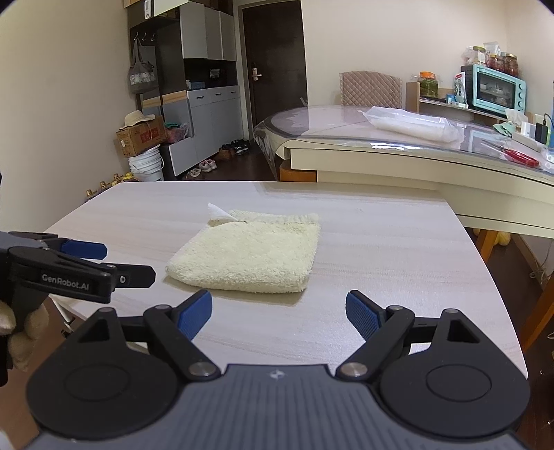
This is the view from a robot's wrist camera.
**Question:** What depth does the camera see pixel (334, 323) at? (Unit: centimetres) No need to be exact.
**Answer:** 21

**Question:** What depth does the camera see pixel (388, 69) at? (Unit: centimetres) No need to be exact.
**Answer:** 144

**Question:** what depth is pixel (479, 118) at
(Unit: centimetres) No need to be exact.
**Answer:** 122

